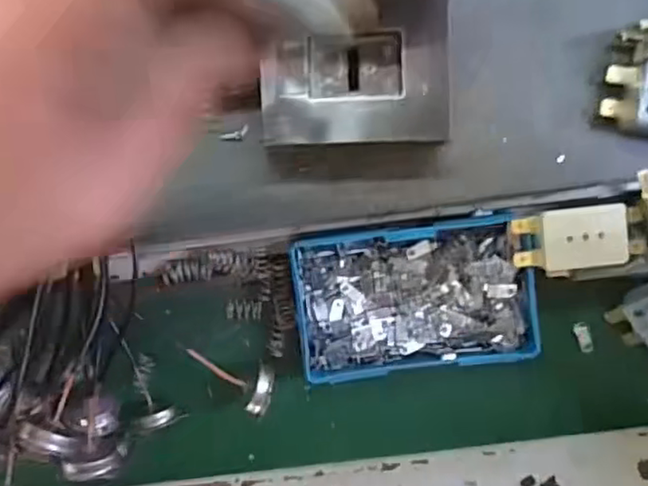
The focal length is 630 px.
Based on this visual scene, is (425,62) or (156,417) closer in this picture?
(425,62)

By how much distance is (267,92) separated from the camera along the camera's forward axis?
0.880 feet

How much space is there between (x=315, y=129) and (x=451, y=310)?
0.118 m

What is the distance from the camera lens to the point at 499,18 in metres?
0.297

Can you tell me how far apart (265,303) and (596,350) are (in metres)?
0.176

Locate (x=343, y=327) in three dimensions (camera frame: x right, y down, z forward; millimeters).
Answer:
(10, 43, 319)

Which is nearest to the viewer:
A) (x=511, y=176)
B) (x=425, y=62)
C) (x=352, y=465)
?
(x=425, y=62)

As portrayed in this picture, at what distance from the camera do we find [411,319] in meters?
0.319

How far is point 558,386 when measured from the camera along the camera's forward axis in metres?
0.342

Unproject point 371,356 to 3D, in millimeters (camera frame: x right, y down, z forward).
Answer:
(24, 58, 318)

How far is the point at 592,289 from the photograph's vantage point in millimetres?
333

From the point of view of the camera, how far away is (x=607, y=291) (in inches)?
13.12

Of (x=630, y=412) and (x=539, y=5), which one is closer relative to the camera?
(x=539, y=5)

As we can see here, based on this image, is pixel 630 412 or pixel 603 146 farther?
pixel 630 412

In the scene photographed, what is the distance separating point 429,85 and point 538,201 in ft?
0.278

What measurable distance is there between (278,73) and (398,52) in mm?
52

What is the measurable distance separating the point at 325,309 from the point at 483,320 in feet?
0.258

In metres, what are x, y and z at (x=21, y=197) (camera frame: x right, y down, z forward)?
(-0.081, -0.012, 0.164)

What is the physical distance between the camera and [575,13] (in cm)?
29.7

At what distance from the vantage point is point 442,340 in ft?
1.046

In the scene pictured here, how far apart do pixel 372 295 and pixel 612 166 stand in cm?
12.6

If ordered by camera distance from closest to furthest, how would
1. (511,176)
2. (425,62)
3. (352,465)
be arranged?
(425,62)
(511,176)
(352,465)

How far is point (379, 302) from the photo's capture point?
1.048 feet
